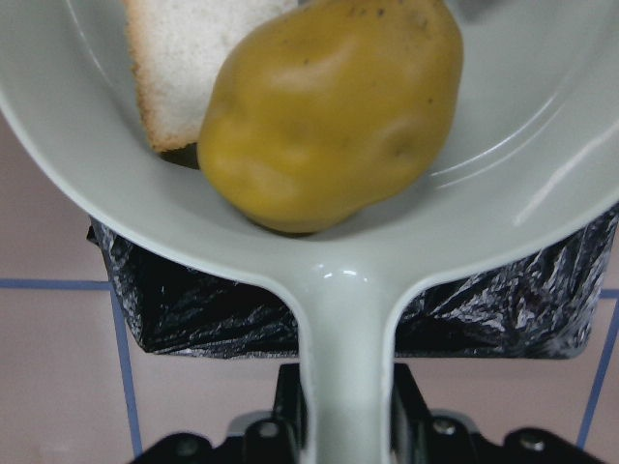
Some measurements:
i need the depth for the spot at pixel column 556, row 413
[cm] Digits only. 47.3
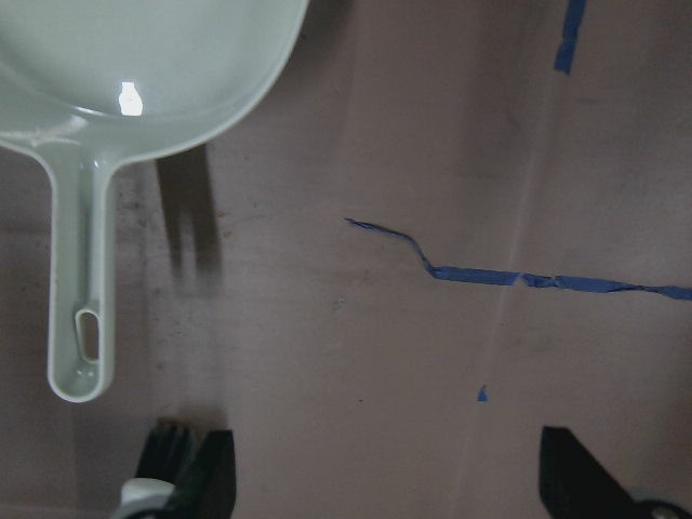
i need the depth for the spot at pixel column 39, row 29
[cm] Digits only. 29.0
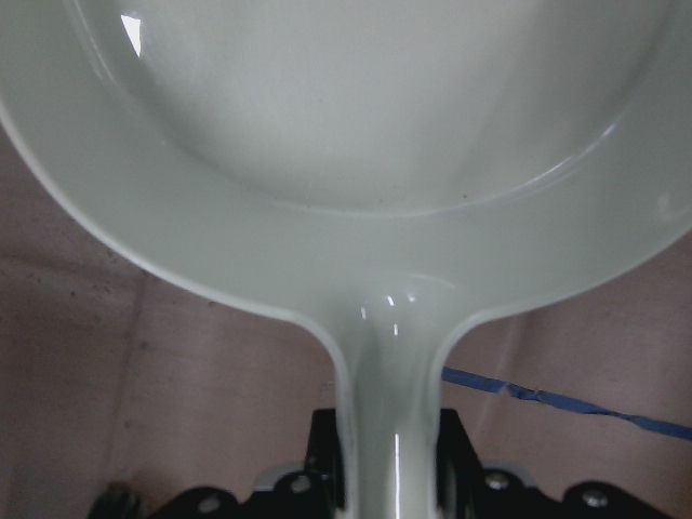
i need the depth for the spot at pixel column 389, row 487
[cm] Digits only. 13.2
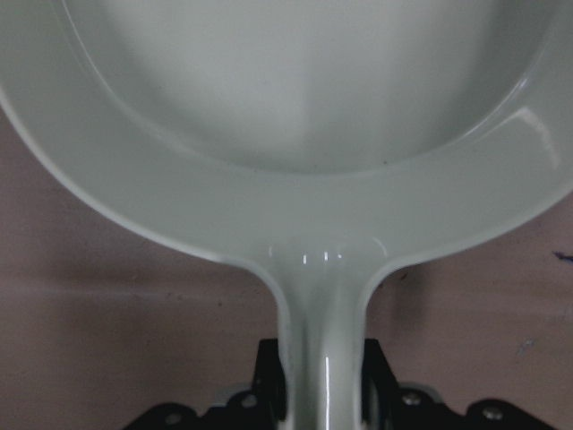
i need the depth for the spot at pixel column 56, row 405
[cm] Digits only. 26.4
